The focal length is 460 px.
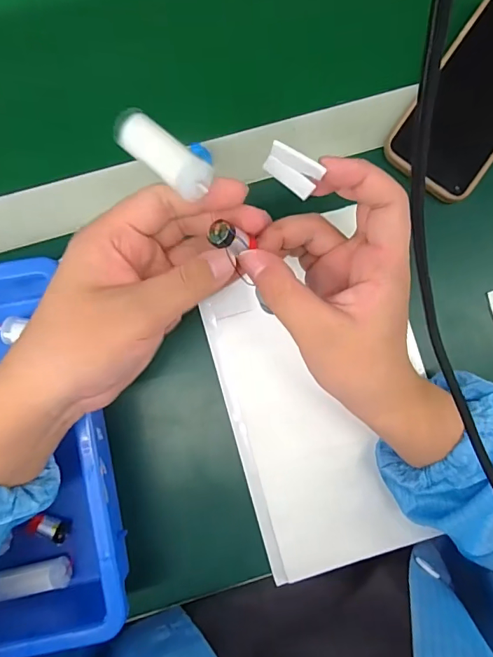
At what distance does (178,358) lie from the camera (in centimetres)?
35.8

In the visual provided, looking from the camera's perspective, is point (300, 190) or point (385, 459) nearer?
point (300, 190)

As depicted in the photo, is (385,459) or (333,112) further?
(333,112)

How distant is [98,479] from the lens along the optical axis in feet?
0.96

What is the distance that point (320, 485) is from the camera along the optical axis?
350 mm

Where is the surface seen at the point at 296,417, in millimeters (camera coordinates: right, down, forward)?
(40, 71, 354)

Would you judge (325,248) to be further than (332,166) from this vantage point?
Yes

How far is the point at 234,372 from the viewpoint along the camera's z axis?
1.161 ft

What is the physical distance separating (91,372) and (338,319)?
12.9 centimetres

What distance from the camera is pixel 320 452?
1.154 feet

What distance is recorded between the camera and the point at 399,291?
0.24m

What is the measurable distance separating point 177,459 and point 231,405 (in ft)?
0.20

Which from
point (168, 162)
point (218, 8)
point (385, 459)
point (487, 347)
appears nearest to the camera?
point (168, 162)

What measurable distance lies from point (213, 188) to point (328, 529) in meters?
0.26

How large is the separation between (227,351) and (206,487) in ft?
0.35

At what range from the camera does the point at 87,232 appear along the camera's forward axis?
9.35 inches

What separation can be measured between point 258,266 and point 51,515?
24.0 cm

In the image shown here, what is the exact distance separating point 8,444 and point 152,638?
0.18m

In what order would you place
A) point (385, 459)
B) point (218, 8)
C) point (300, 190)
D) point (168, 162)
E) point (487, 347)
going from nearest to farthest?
point (168, 162) → point (300, 190) → point (385, 459) → point (487, 347) → point (218, 8)

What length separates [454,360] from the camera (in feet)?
1.18

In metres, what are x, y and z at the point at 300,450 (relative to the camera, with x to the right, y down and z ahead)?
(0.043, 0.096, 0.352)

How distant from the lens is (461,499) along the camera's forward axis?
0.936ft

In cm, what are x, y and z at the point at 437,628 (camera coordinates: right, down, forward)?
(11.2, 17.7, 25.4)
